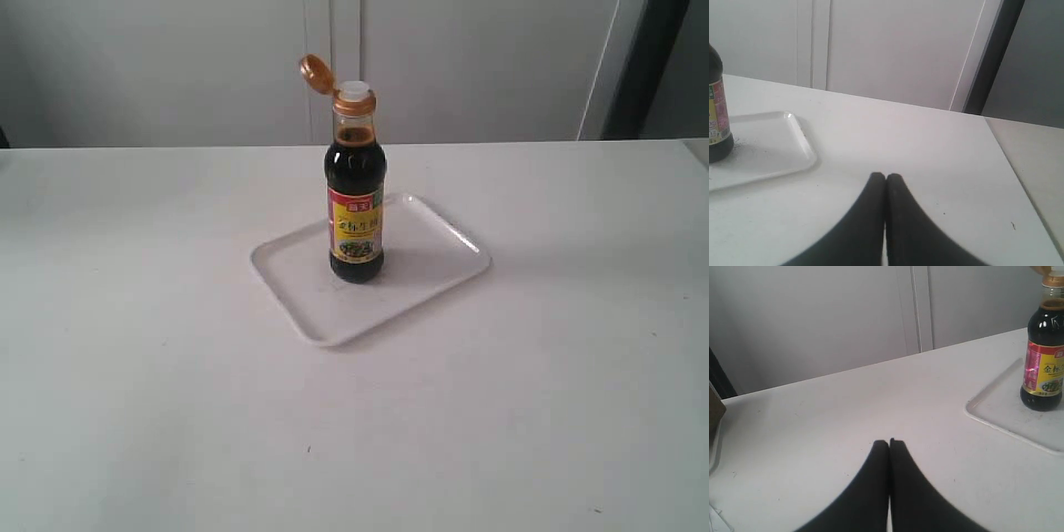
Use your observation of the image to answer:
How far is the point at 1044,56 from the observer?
0.934 meters

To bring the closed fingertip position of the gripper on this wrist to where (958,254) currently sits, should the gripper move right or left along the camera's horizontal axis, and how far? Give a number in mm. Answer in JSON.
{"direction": "right", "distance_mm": 17}

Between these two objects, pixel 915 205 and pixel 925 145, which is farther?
pixel 925 145

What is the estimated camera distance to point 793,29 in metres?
1.061

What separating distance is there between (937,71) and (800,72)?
1.863 ft

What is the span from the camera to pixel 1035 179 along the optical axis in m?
0.527

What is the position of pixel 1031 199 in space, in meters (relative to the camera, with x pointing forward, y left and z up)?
(0.476, -0.253, -0.135)

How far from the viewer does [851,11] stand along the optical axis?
3.334 ft

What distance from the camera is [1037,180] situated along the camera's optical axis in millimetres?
525

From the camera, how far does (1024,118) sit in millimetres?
1059

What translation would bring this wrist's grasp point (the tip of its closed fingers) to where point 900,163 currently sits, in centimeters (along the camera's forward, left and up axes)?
(38.2, -2.8, -4.6)

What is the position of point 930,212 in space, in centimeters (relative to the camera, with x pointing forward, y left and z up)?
(41.2, -6.8, -13.7)

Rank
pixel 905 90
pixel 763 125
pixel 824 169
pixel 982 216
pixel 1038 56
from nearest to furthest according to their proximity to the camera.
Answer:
pixel 982 216 → pixel 824 169 → pixel 763 125 → pixel 1038 56 → pixel 905 90

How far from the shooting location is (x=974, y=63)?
1067 mm

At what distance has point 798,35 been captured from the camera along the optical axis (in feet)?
3.520

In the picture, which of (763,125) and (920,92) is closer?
(763,125)

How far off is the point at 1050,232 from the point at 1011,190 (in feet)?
0.289

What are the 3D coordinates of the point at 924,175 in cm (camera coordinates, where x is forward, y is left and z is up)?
(48.4, -6.8, -9.6)

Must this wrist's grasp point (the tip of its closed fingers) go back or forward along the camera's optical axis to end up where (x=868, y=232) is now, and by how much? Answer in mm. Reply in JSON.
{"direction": "back", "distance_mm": 48}

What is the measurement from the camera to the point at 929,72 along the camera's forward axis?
1100 millimetres

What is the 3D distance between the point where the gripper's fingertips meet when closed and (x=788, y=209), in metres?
0.306

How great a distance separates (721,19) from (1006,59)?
3.497 ft

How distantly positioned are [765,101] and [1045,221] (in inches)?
23.43

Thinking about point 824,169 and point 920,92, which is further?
point 920,92

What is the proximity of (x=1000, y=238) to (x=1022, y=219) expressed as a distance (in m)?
0.065

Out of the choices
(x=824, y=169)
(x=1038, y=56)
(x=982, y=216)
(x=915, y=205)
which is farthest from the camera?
(x=1038, y=56)
